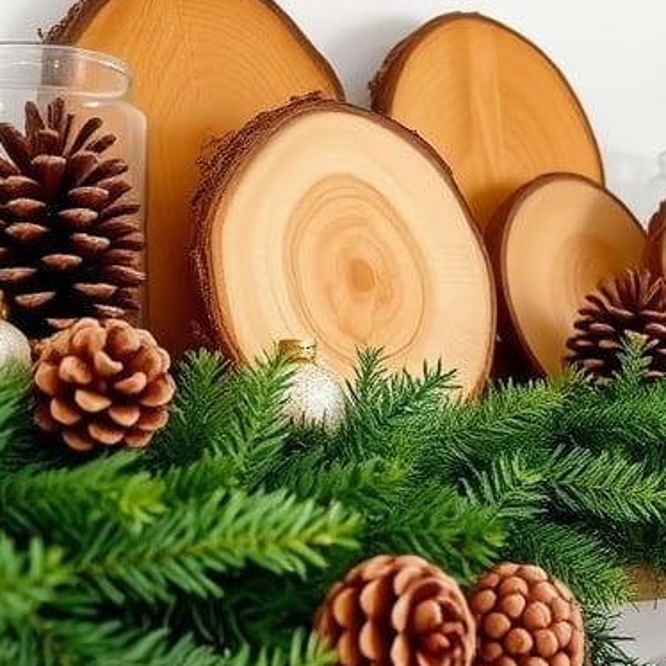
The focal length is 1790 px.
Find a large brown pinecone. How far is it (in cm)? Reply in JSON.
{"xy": [52, 223], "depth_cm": 76.9}
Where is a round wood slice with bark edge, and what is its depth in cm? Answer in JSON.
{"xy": [191, 95], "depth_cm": 94.2}
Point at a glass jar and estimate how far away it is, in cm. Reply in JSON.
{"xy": [4, 100], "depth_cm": 85.0}
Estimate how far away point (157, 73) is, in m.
0.93
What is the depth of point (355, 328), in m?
0.90
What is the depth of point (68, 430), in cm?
67.9
